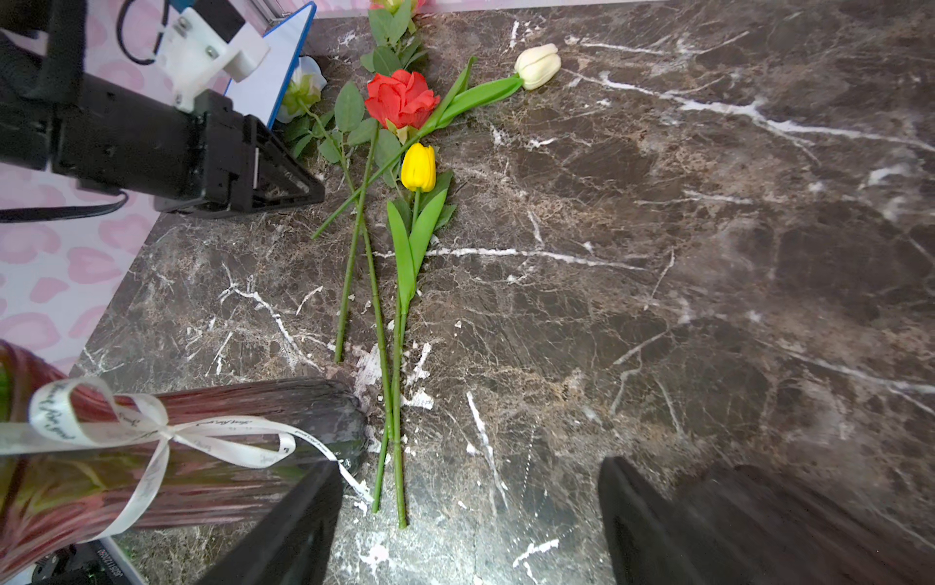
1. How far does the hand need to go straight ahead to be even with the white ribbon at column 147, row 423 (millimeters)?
Approximately 50 mm
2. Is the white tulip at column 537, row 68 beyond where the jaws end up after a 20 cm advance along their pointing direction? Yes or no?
Yes
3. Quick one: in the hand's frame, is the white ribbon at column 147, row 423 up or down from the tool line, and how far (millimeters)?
Down 34 mm
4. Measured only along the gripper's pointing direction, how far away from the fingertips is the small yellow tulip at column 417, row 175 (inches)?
Approximately 11.2 in
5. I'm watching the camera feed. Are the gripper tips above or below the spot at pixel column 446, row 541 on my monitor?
Above
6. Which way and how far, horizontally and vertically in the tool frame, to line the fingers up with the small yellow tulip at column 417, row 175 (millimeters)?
Left 50 mm, then up 39 mm
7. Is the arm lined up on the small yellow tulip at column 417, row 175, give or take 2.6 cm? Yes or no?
No
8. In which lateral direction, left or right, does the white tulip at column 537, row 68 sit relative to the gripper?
Right
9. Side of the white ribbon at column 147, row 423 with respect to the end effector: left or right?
Left
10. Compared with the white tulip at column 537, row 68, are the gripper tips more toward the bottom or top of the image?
Bottom
